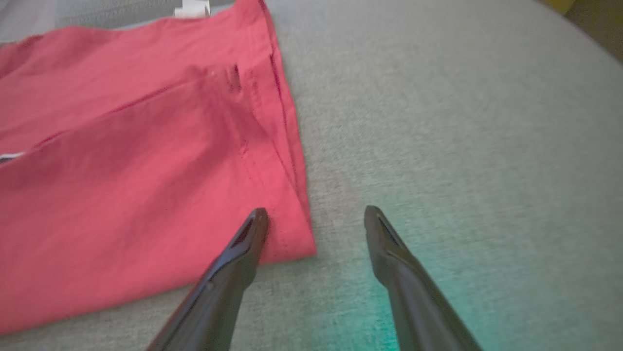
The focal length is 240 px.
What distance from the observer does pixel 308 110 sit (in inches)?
5.82

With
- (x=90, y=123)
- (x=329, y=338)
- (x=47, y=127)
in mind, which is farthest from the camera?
(x=47, y=127)

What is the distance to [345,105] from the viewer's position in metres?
0.150

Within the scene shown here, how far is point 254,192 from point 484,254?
0.363ft

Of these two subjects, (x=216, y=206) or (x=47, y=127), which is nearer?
(x=216, y=206)

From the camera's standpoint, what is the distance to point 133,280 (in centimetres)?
10.2

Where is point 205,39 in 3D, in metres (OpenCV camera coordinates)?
(-0.082, -0.121, 0.182)

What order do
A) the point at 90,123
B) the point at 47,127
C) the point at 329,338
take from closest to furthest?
the point at 329,338
the point at 90,123
the point at 47,127

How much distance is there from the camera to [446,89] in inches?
6.14

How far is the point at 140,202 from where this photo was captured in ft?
0.370

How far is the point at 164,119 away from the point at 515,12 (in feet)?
1.030

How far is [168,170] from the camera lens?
0.118m

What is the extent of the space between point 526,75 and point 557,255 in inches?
5.28

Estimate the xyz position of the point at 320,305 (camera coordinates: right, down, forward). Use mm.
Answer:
(4, 46, 100)

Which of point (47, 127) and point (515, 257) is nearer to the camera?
point (515, 257)

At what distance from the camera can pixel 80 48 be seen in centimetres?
18.1

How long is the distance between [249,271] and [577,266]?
146mm

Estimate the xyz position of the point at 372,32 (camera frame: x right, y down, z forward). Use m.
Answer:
(0.049, -0.131, 0.190)

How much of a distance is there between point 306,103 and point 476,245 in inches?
4.77

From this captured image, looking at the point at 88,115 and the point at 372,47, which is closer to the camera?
the point at 88,115

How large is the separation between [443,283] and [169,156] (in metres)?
0.143

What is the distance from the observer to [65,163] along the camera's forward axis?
11.7 centimetres

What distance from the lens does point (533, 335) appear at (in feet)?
0.310
